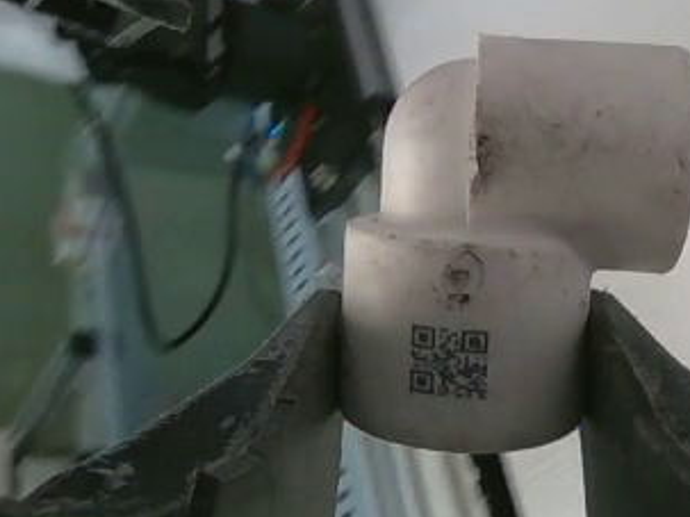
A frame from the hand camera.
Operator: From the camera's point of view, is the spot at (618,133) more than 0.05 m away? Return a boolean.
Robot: true
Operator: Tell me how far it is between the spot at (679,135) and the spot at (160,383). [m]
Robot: approx 0.689 m
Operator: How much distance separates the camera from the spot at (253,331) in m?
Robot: It's about 0.622 m away.
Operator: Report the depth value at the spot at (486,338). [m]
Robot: Somewhere near 0.119 m.
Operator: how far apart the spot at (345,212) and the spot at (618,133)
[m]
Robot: I get 0.403 m.
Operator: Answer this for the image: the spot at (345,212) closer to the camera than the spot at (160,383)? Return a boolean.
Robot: true
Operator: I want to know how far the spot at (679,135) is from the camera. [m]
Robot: Maybe 0.117 m.
